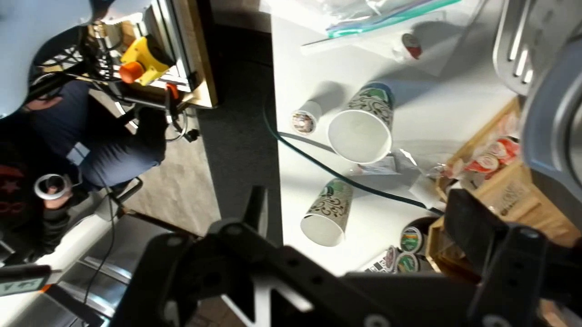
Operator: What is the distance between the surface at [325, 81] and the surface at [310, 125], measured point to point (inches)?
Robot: 2.9 inches
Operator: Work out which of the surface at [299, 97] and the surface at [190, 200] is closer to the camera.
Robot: The surface at [299, 97]
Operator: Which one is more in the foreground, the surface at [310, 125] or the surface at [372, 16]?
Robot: The surface at [372, 16]
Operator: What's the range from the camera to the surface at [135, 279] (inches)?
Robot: 3.6 inches
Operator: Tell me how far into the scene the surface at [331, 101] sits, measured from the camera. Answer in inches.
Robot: 22.2 inches
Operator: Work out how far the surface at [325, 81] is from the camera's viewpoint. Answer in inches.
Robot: 21.5 inches
